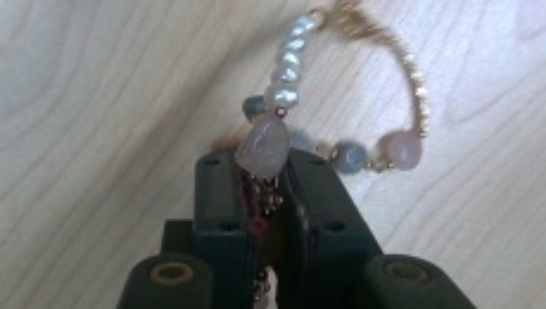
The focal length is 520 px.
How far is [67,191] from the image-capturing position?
0.136 metres

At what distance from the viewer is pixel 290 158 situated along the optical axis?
0.112 m

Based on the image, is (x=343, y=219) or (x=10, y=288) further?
(x=10, y=288)

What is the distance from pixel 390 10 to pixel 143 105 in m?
0.069

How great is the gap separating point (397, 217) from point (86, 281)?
0.088 m

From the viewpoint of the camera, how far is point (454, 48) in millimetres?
143

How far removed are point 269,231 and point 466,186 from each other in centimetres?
7.3

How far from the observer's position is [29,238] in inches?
5.33

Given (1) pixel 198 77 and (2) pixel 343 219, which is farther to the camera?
(1) pixel 198 77

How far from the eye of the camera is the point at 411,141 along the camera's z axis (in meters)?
0.144

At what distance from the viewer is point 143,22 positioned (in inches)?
5.26

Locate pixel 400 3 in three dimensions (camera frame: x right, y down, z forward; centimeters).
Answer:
(3.2, -3.9, 14.0)

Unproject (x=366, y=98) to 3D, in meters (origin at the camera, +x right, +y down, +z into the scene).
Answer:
(0.024, -0.015, 0.142)

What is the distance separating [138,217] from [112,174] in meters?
0.014

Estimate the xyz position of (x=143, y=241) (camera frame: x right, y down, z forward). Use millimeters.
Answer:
(-36, 24, 139)

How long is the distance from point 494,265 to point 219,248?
101 millimetres

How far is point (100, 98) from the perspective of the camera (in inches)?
5.28

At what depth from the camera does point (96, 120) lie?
0.135 m

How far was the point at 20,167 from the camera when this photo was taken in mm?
133

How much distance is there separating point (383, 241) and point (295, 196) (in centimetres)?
6.1

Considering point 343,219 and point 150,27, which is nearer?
point 343,219
